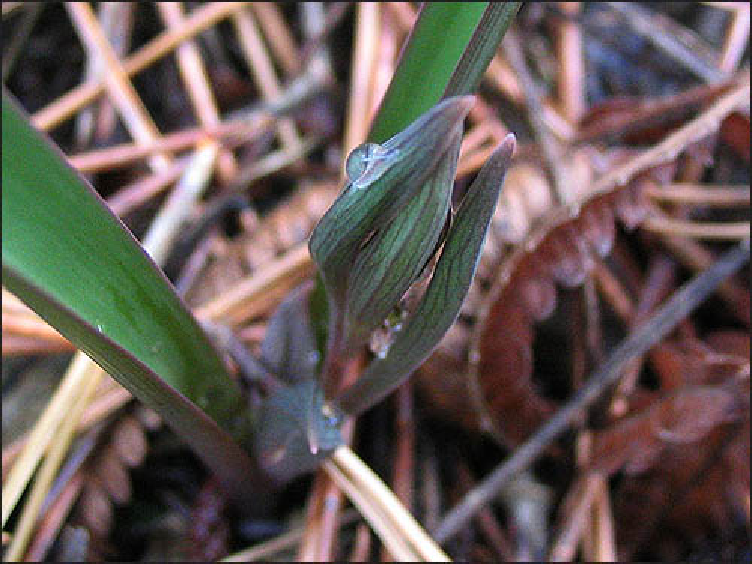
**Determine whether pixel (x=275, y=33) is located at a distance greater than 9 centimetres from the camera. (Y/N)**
Y.

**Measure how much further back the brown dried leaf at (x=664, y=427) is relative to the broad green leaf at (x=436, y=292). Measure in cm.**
2.4 centimetres.

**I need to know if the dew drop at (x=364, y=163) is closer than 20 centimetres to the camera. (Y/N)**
Y.

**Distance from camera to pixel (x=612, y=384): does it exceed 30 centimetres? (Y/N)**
N.

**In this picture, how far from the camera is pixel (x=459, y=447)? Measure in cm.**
13.4 centimetres.

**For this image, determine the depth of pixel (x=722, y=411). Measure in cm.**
11.5 centimetres.

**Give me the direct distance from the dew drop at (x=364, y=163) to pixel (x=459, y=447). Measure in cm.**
5.7 centimetres.

